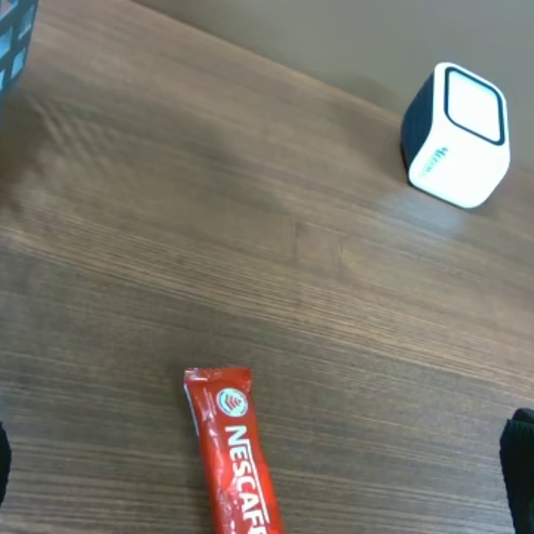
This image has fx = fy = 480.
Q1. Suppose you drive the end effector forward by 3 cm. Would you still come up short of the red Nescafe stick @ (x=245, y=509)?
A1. yes

